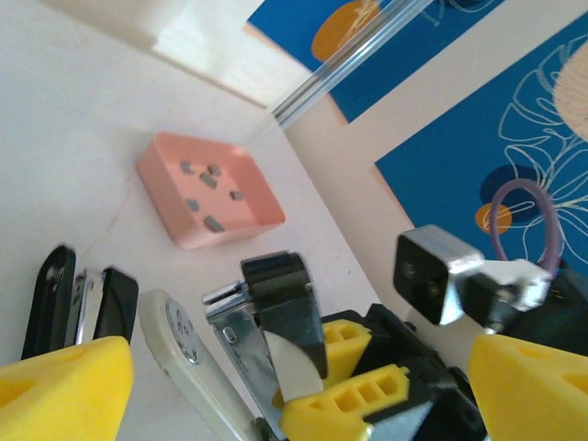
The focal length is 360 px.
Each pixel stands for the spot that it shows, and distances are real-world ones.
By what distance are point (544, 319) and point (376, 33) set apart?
722 mm

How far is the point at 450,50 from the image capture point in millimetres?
725

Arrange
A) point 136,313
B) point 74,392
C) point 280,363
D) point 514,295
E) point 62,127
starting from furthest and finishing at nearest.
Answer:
1. point 62,127
2. point 136,313
3. point 514,295
4. point 280,363
5. point 74,392

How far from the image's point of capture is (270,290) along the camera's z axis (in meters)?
0.137

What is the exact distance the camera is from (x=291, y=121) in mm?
889

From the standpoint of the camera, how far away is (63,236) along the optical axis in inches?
11.19

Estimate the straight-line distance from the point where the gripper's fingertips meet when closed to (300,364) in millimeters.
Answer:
68

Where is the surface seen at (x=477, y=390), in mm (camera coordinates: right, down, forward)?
(46, 43, 91)

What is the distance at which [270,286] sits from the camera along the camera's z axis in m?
0.138

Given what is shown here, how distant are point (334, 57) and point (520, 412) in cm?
84.1

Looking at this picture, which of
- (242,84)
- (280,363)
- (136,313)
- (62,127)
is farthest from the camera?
(242,84)

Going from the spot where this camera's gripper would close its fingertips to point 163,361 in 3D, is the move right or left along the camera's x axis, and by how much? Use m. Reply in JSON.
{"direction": "left", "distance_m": 0.049}

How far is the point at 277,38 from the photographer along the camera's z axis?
26.82 inches

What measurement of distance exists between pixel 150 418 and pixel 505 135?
719 mm

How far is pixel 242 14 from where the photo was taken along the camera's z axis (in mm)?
596

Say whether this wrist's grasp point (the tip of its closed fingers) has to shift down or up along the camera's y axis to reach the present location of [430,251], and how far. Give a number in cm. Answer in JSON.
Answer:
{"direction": "up", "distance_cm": 1.9}

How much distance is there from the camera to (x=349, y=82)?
828 mm

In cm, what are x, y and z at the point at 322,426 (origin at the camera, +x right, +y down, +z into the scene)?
(1.2, 9.1, 15.7)

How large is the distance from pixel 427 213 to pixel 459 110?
214mm

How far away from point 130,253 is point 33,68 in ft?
0.708

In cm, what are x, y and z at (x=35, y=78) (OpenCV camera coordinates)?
(-25.5, -13.9, 35.2)

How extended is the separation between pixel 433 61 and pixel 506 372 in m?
0.792

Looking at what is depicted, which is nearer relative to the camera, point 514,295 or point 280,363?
point 280,363

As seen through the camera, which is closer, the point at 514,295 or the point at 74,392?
the point at 74,392

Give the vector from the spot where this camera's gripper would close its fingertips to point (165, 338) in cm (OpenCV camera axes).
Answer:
(-4.8, 0.8, 3.8)

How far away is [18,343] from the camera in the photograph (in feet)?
0.730
